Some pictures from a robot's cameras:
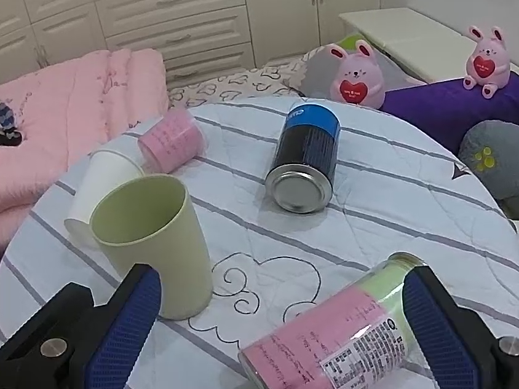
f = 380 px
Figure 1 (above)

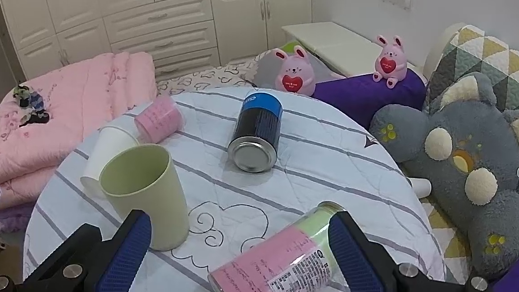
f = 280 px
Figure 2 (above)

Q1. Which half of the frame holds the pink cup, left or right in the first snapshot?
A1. Left

